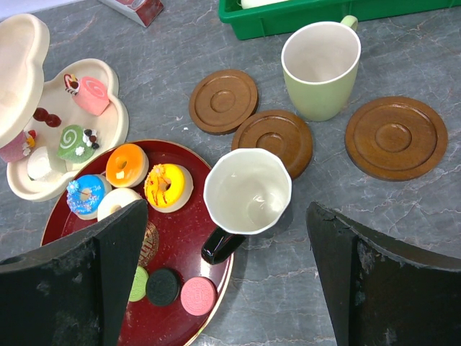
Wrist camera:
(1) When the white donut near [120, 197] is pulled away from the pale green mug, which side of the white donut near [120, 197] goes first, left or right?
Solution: Left
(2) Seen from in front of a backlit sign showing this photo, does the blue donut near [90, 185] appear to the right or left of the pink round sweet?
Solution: Left
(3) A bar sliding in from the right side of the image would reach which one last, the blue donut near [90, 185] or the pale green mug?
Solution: The blue donut
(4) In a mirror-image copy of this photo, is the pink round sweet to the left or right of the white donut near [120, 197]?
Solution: Left
